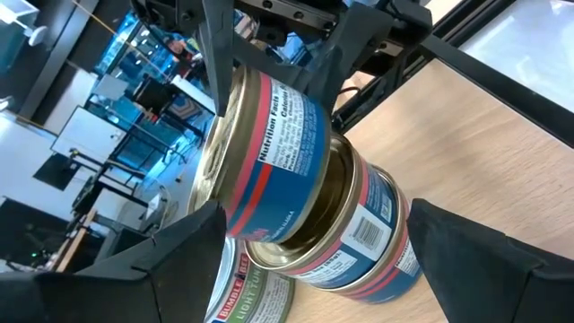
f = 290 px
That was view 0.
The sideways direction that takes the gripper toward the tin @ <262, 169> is left.
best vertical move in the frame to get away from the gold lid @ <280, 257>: up
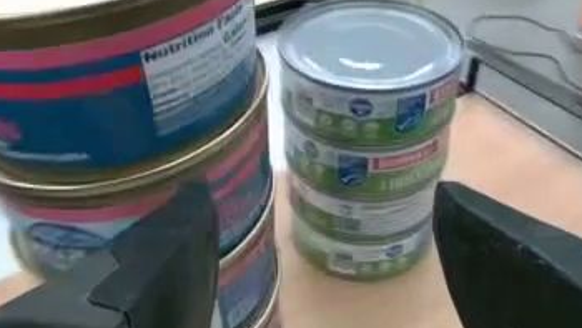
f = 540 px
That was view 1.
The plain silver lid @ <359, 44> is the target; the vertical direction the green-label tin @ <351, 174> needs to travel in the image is up.
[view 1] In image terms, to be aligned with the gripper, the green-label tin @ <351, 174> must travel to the left.
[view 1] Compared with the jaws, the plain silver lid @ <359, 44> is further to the right in the image.
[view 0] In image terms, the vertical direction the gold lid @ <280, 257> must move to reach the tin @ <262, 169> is up.
